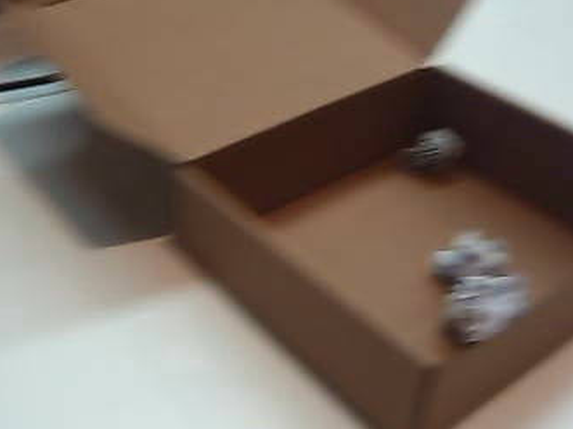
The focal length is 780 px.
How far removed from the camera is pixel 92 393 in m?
0.38

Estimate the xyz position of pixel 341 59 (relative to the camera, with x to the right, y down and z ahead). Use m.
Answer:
(0.037, -0.104, 0.540)

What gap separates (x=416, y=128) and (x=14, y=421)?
0.34 metres

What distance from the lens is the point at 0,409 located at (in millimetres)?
365

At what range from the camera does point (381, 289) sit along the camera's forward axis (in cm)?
44.6

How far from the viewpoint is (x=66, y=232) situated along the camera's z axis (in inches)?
18.61

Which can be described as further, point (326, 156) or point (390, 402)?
point (326, 156)

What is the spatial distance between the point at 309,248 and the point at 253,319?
0.226 ft

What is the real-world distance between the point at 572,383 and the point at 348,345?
0.405ft

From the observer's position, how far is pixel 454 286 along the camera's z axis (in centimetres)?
45.2

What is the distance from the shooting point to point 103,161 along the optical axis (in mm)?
534

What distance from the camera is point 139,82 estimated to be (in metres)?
0.49

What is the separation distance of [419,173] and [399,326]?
14.9 cm

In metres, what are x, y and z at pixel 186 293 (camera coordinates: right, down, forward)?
(-0.056, 0.044, 0.437)

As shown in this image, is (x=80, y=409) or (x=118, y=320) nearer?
(x=80, y=409)

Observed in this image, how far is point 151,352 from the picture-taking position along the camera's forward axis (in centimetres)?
40.0

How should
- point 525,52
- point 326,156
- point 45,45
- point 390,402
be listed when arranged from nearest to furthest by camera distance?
point 390,402 → point 45,45 → point 326,156 → point 525,52

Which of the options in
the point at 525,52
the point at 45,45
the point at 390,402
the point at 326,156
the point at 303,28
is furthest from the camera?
the point at 525,52

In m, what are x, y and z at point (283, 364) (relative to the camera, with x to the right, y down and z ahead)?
(-0.002, 0.077, 0.399)

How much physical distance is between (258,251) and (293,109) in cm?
13.0

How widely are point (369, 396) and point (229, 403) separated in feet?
0.22

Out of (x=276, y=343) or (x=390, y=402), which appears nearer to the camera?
(x=390, y=402)

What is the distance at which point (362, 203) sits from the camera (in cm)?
51.1
